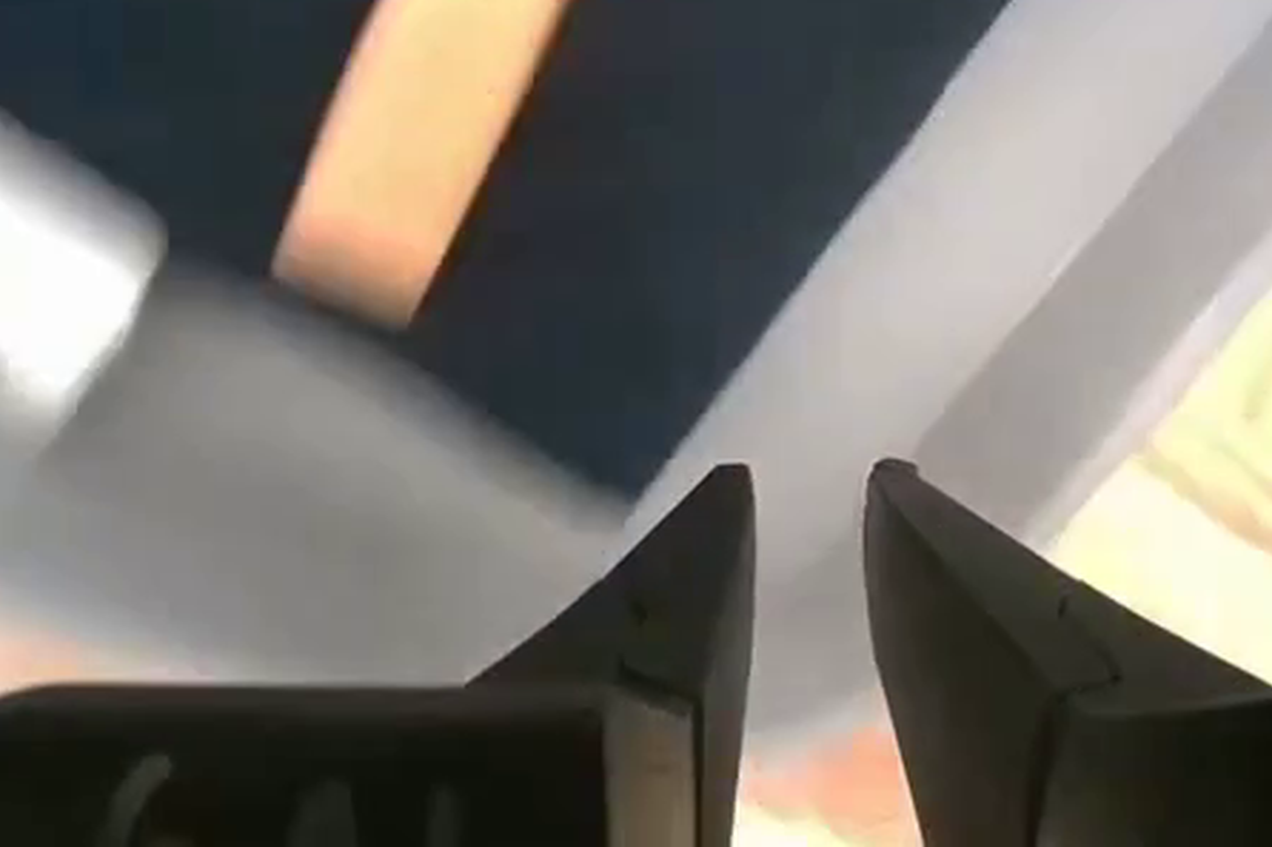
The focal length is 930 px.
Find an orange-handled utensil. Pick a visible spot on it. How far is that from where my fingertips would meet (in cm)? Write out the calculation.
Where the fingertips would meet: pixel (810, 496), depth ≈ 10.9 cm
Orange-handled utensil: pixel (463, 44), depth ≈ 10.8 cm
Ahead = object depth − fingertip depth = 10.8 − 10.9 = -0.1 cm
Right of the fingertips ≈ -4.1 cm
Down from the fingertips ≈ -5.3 cm
Straight-line distance = √(ahead² + right² + down²) = √((-0.1)² + (-4.1)² + (-5.3)²) = 6.7 cm
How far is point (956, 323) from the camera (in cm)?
16.4
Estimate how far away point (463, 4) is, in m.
0.107
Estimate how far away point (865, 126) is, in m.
0.144
